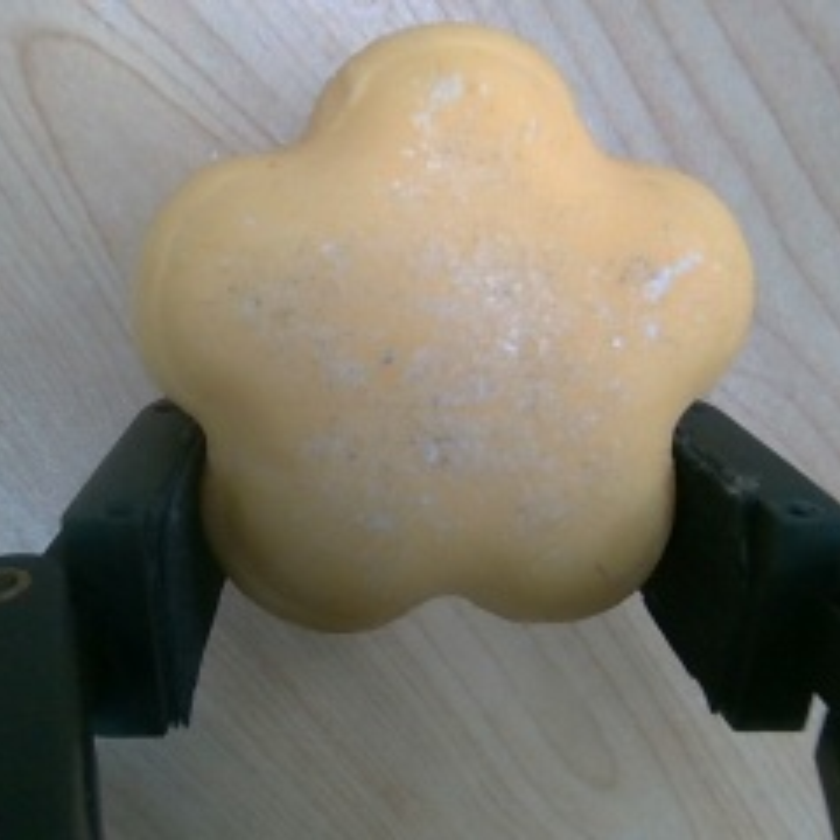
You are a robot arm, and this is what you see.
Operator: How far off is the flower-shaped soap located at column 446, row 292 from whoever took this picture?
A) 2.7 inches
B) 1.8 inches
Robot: A
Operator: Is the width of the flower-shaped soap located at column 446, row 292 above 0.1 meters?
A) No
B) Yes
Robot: A
